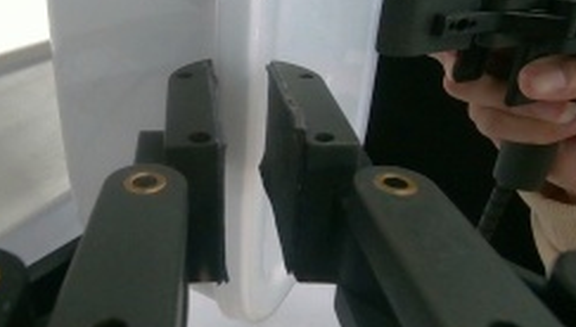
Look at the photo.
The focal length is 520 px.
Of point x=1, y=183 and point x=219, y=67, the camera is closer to point x=219, y=67.
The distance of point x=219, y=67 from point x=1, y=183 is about 293 mm.
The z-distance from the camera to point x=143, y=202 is 69 mm.
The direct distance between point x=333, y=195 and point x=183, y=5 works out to 70 mm.
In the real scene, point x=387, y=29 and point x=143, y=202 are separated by 158 mm, point to point.
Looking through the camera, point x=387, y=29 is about 205 mm away.
